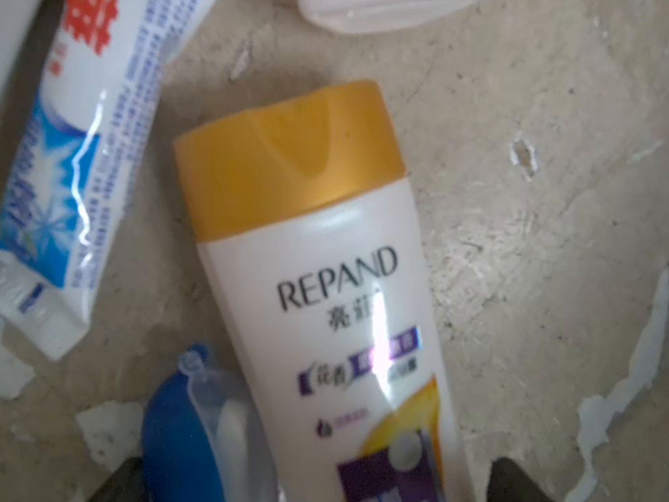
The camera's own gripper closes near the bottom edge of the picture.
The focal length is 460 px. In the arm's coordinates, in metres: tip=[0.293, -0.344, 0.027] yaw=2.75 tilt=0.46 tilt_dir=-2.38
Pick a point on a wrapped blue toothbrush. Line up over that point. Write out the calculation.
Wrapped blue toothbrush: pixel (182, 496)
Spot straight below the gripper: (319, 487)
Error right in the image ≈ -0.028 m
Error up in the image ≈ 0.004 m
Image right, in the arm's axes = (cos(yaw), sin(yaw)) = (cos(2.75), sin(2.75)) = (-0.924, 0.382)
Image up, in the arm's axes = (-sin(yaw), cos(yaw)) = (-0.382, -0.924)
Move = error right × image right + error up × image up = -0.028 × (-0.924, 0.382) + 0.004 × (-0.382, -0.924) = (0.024, -0.014) m
Goal = tip + move = (0.293, -0.344) + (0.024, -0.014) = (0.317, -0.358) m
Length of the move = √(0.024² + (-0.014)²) = 0.028 m
Lined up to begin with (within 0.02 m)? 0.028 ≥ 0.02, so no
